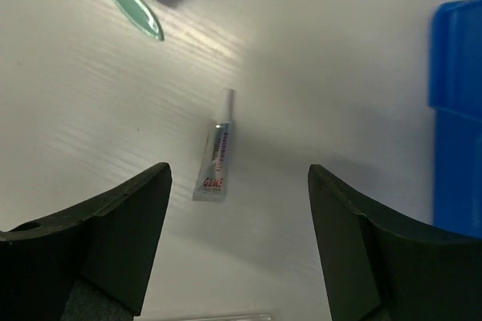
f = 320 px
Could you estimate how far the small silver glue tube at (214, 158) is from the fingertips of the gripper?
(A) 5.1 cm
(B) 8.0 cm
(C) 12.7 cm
(A)
